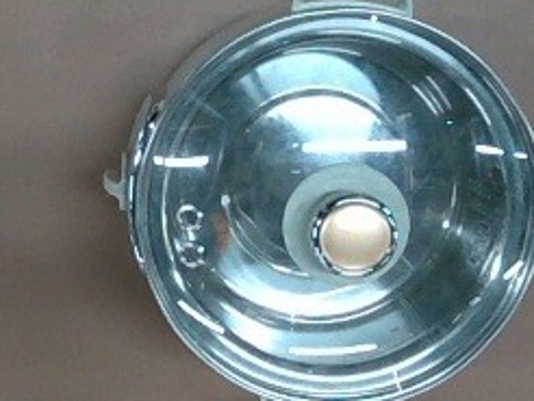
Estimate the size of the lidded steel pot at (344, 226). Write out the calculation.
Physical span: about 24.2 cm
Edges: (172, 327), (500, 81)
Span in pixels = sqrt((500 - 172)^2 + (327 - 81)^2) = 410 px
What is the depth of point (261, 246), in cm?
56.4
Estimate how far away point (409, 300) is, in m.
0.561
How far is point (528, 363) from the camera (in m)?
0.643
